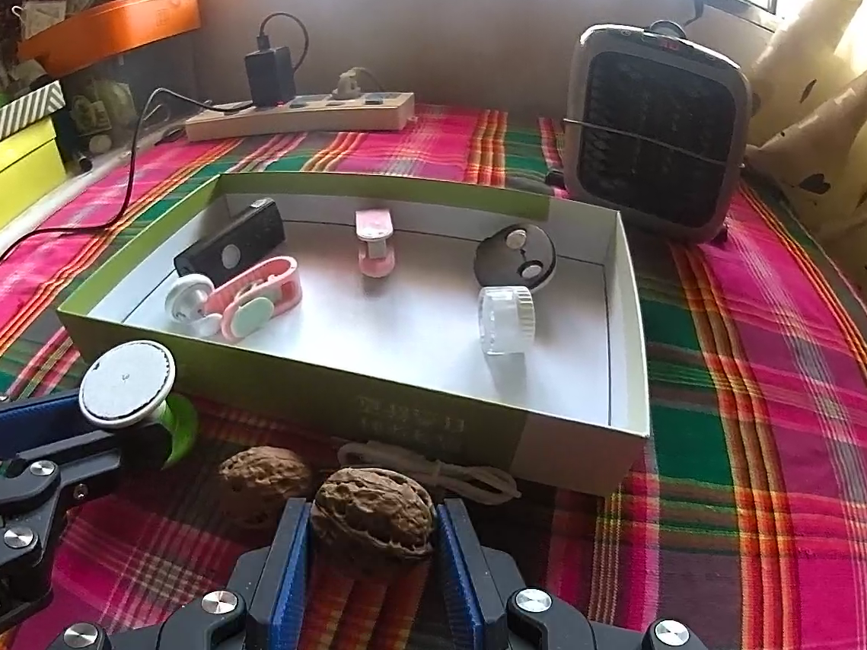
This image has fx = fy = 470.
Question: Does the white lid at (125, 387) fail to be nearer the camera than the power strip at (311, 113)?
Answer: No.

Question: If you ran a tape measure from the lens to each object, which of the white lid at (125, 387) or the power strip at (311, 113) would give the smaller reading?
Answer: The white lid.

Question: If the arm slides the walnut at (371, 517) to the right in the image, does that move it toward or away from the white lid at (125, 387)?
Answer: Away from.

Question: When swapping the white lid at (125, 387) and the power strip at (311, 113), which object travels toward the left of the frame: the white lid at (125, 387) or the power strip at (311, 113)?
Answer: The power strip.

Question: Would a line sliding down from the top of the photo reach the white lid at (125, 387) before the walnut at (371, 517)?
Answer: Yes.

